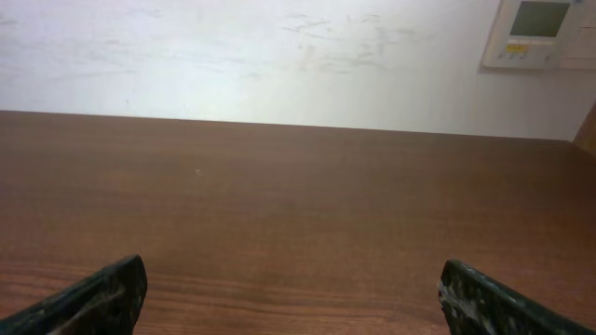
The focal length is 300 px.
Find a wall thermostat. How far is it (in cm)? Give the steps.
Position in the image: (539, 33)
Edge pixels: (491, 34), (575, 34)
Apparent span = 575 − 491 = 84 px
Physical span ≈ 14.1 cm
Depth = focal length × physical span ÷ apparent span = 300 × 14.1 ÷ 84 = 50.4 cm
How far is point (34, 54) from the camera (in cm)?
56.7
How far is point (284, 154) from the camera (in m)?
0.52
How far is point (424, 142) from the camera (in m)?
0.58
